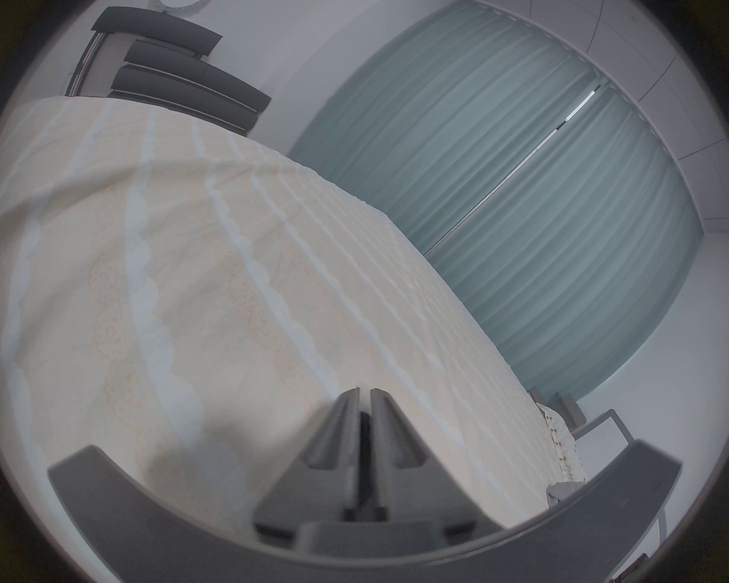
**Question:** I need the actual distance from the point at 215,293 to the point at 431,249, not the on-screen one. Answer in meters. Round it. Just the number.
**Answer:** 1.29

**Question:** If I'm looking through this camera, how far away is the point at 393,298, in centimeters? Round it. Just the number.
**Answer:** 30

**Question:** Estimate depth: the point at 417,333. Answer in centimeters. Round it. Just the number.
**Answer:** 27

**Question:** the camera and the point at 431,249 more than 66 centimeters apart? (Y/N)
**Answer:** Y

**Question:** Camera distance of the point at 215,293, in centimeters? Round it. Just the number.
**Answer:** 10

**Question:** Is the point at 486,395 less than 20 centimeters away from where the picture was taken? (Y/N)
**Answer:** N

